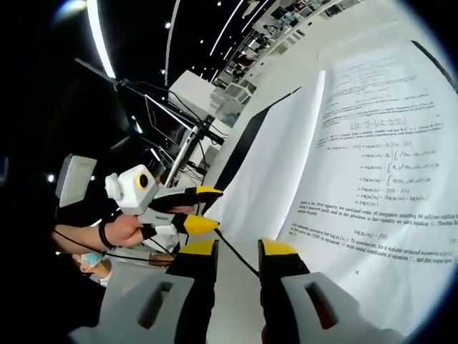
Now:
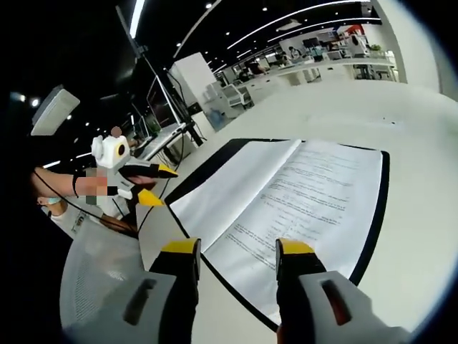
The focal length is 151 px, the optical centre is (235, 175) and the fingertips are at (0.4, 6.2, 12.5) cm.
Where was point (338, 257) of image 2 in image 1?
out of view
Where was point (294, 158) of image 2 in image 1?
[331, 84]
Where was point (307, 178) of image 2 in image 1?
[363, 93]
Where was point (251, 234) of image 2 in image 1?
[333, 209]
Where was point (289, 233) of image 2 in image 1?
[395, 177]
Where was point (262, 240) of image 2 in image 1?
[357, 211]
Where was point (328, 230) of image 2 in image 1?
[441, 139]
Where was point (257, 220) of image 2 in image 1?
[331, 180]
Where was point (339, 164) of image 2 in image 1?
[384, 65]
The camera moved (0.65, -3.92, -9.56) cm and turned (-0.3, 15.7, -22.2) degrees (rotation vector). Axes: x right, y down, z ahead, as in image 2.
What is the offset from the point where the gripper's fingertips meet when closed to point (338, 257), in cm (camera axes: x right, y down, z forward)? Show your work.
Match in image 1: out of view, so can't triangulate
Depth by eye ≈ 11.6 cm
Right of the camera ≈ 11.0 cm
Down from the camera ≈ 8.8 cm
Offset = (right, down, depth) − fingertips = (11.0, 8.8, 11.6) − (0.4, 6.2, 12.5) = (10.6, 2.6, -0.9) cm
Between the fingers? no
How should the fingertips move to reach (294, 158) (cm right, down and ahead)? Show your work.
Match in image 1: (331, 84)
Lens distortion: too large to triangulate
Depth by eye ≈ 27.7 cm
Right of the camera ≈ 11.5 cm
Down from the camera ≈ -3.3 cm
Offset = (right, down, depth) − fingertips = (11.5, -3.3, 27.7) − (0.4, 6.2, 12.5) = (11.1, -9.5, 15.2) cm
Between the fingers? no
